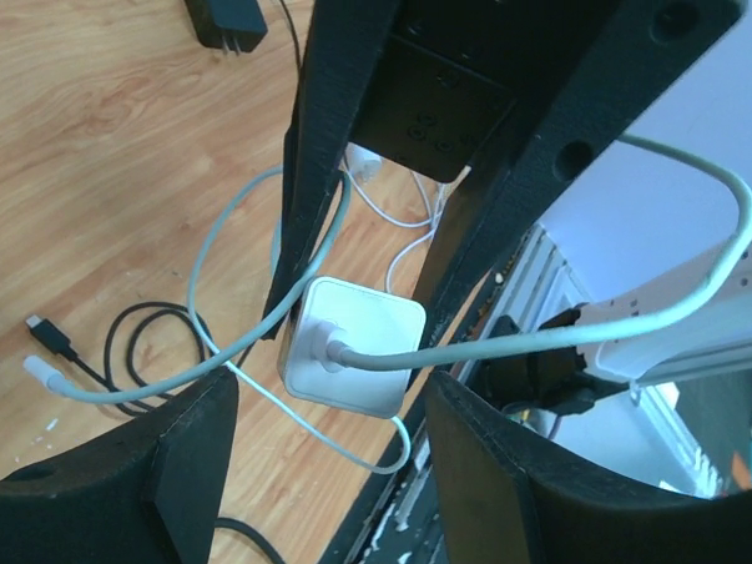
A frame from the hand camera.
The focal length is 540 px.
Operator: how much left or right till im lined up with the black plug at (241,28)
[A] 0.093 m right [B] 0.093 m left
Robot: [B]
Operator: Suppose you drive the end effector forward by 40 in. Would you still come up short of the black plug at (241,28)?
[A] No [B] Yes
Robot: [A]
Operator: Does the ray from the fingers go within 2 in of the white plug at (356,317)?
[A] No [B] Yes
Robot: [B]
